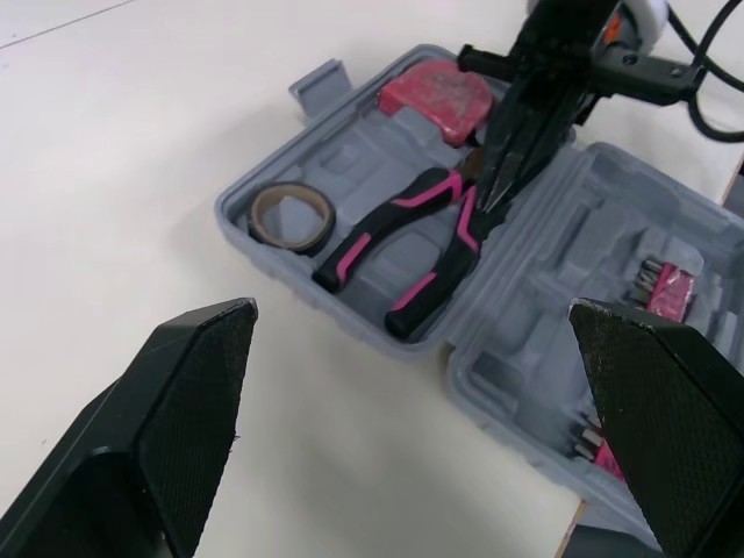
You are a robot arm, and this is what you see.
Prompt: With the grey tool case at (600,212) as the goal, is the required motion of the tape roll to the left or to the right in the image?
Response: Right.

Prompt: Can you confirm whether the tape roll is narrower than 3 cm?
Response: No.

